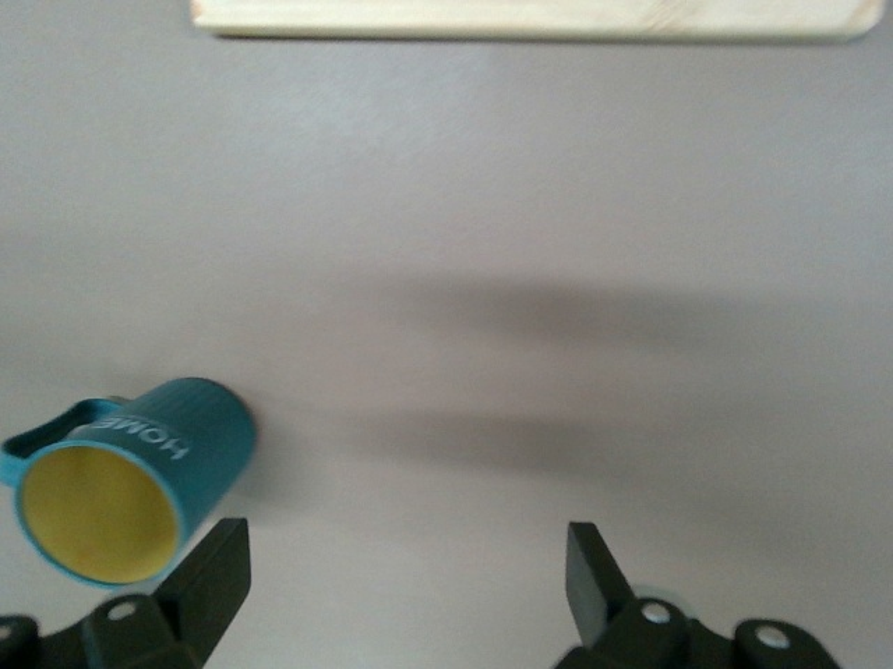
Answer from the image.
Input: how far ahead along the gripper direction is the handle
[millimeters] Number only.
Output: 118
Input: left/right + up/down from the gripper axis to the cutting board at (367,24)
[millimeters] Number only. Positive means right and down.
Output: -29, -203
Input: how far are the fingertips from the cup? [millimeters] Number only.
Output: 219
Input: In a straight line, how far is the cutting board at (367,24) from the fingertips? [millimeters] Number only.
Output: 243
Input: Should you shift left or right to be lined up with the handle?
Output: left
